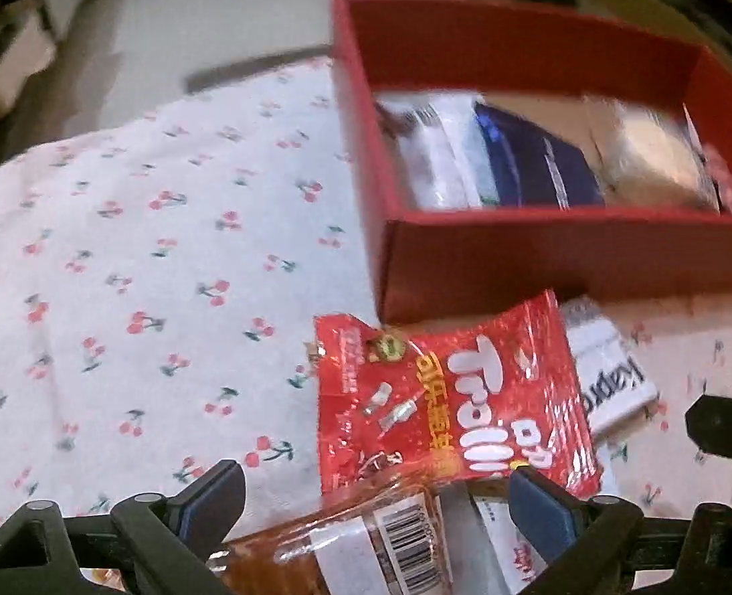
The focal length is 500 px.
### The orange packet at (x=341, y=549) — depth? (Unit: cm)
14.0

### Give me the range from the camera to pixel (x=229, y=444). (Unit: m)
0.186

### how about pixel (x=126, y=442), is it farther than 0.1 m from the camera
Yes.

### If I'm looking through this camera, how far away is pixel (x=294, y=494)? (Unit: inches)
6.9

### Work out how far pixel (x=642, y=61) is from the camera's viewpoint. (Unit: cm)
30.2

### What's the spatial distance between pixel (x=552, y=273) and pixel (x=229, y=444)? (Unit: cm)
14.9

